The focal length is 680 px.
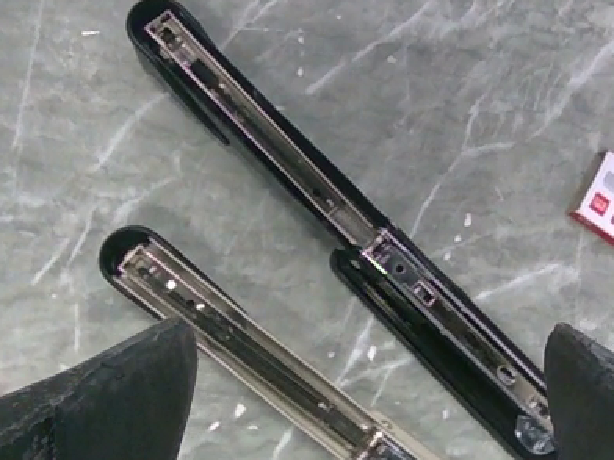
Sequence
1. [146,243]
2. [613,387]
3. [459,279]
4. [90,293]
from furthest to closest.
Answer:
[459,279] → [90,293] → [146,243] → [613,387]

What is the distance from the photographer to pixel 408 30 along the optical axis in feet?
1.118

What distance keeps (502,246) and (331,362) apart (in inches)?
4.14

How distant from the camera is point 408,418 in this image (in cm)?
32.6

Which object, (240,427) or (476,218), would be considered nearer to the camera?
(240,427)

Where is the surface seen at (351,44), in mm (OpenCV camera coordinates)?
(23, -91, 336)

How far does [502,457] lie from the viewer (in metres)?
0.331

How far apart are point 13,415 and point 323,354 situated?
0.774ft

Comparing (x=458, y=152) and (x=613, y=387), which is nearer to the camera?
(x=613, y=387)

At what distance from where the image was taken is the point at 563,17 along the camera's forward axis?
1.160 ft

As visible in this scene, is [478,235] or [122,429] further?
[478,235]

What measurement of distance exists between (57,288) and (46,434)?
9.16 inches

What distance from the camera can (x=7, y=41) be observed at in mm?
316

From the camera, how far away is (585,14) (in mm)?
356

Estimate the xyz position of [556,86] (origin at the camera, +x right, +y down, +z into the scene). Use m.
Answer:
(0.134, -0.077, 0.350)

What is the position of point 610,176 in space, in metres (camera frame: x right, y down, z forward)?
(0.159, -0.029, 0.339)

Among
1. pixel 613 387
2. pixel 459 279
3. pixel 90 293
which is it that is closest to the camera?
pixel 613 387

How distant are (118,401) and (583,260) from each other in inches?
11.56

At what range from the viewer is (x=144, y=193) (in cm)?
31.8

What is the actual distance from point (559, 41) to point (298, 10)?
141 millimetres

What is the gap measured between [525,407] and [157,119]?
0.216 meters

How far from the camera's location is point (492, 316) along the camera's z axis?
0.336 meters

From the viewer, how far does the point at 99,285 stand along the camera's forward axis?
31.3 cm
